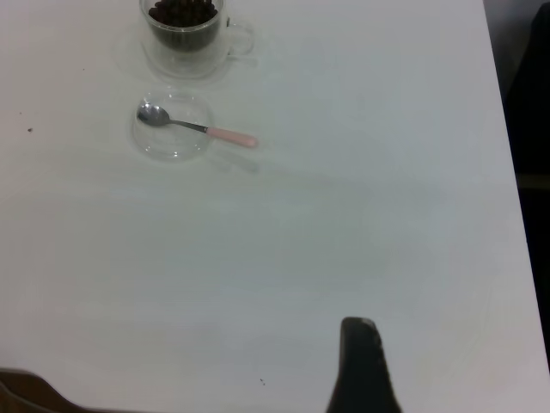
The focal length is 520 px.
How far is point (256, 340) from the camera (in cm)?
45.7
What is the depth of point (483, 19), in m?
0.661
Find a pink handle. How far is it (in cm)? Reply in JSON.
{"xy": [243, 139], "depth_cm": 55.6}
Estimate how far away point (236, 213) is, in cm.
51.5
